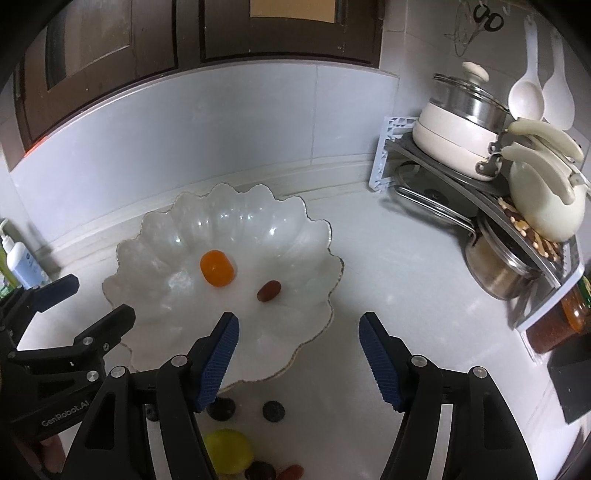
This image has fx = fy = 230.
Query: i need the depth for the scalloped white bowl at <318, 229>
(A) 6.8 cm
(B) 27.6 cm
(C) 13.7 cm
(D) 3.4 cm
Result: B
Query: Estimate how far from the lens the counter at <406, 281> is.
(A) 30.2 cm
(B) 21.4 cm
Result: A
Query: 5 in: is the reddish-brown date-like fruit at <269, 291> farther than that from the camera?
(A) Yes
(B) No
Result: A
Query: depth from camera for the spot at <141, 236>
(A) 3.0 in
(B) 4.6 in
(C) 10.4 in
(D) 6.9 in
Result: C
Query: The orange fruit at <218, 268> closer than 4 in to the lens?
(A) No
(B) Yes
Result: A
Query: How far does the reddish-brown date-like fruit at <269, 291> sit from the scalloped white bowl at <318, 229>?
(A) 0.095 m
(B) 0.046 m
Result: A
